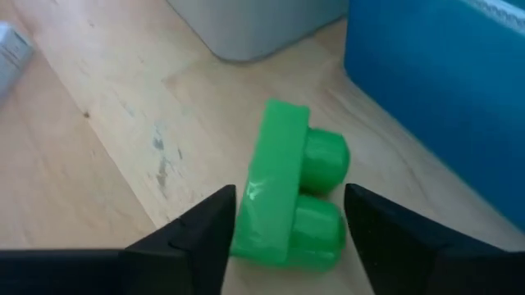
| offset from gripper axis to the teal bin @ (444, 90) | Right by 6.1 centimetres, then up by 4.0 centimetres |
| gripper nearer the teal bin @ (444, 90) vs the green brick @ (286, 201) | The green brick |
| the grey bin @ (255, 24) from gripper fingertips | 9.6 centimetres |
